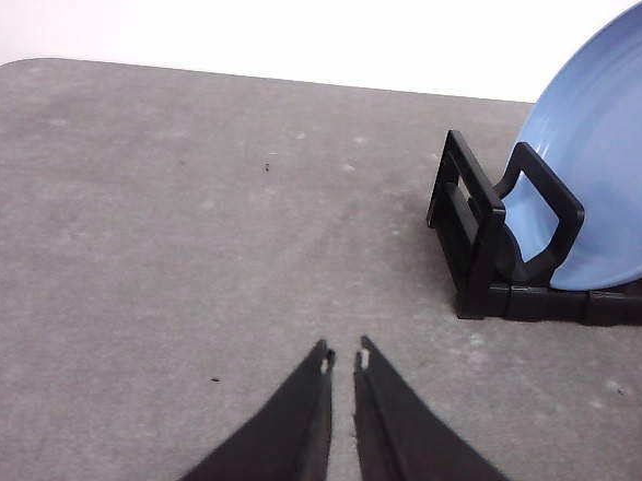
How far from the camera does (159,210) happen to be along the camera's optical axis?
15.26 inches

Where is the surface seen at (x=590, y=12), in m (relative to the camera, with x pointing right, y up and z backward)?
(0.359, 0.305, -0.647)

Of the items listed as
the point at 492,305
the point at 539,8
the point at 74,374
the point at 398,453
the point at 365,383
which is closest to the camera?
the point at 398,453

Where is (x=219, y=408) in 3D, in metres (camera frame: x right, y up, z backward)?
(-0.048, -0.080, -0.242)

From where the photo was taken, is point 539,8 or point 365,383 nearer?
point 365,383

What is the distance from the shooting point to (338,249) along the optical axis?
0.363 m

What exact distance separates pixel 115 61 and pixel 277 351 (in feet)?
1.908

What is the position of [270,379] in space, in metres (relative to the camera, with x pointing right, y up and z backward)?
(-0.026, -0.072, -0.259)

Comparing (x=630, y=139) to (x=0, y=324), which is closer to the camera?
(x=0, y=324)

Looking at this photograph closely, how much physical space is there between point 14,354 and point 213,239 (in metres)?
0.139

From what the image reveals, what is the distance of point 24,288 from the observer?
30.3 cm

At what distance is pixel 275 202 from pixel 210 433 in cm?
21.8

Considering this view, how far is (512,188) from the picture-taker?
1.220 feet

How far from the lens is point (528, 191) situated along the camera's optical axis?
0.366 metres

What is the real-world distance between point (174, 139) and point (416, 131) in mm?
271

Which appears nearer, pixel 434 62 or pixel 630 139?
pixel 630 139

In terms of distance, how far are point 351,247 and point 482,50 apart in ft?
1.501

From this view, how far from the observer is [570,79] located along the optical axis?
0.377m

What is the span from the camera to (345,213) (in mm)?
407

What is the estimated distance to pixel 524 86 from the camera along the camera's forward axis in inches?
27.77

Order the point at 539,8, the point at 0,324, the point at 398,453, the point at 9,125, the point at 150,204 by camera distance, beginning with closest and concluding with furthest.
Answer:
the point at 398,453 < the point at 0,324 < the point at 150,204 < the point at 9,125 < the point at 539,8

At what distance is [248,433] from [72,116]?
1.739ft

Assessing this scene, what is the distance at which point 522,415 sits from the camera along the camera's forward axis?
252 millimetres
